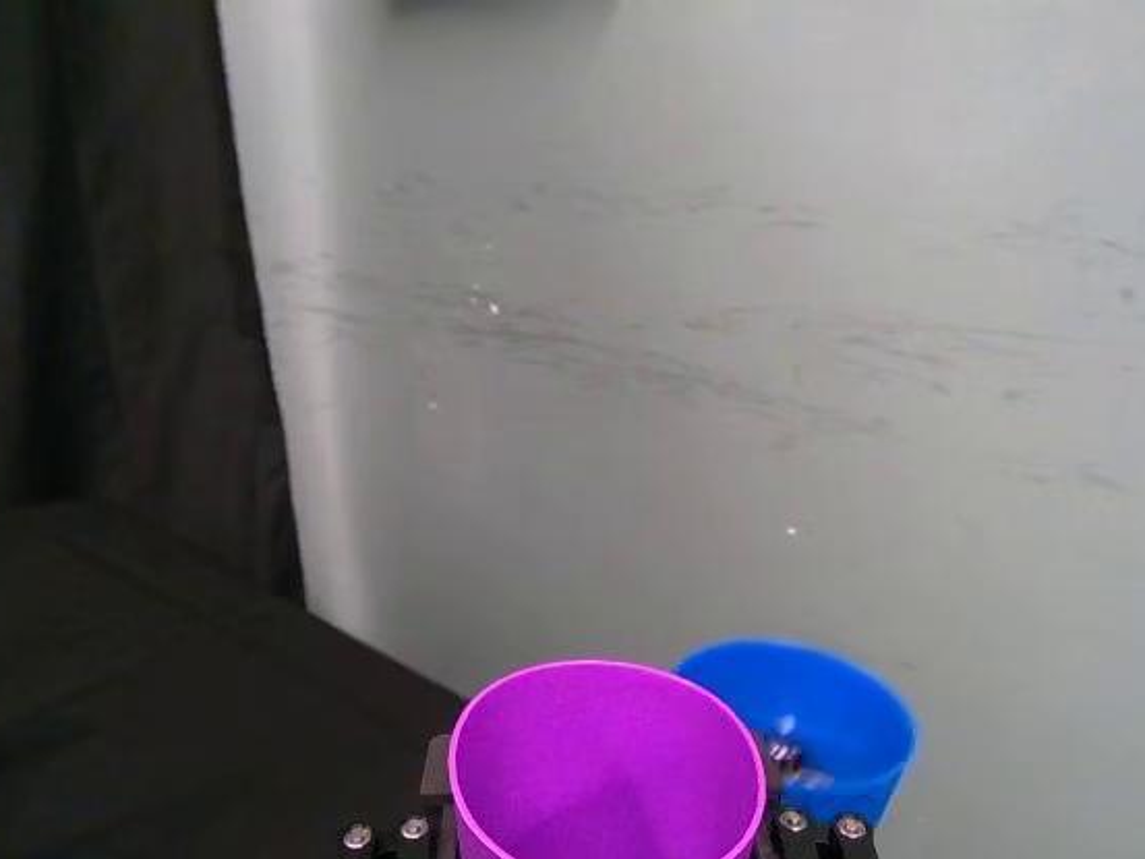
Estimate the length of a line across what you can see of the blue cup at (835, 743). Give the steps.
True size ≈ 6.0 cm
Endpoints: (753, 639), (885, 807)
Apparent size = √((885 − 753)² + (807 − 639)²) = 214 px
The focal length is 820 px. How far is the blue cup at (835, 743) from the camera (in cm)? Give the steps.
Distance from the camera = focal length × true size / apparent size = 820 × 6.0 / 214 = 23.0 cm
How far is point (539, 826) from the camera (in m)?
0.17
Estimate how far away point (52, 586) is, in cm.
62.5
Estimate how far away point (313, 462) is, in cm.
101.5
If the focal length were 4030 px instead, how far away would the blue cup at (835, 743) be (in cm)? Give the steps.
Distance from the camera = focal length × true size / apparent size = 4030 × 6.0 / 214 = 113.0 cm
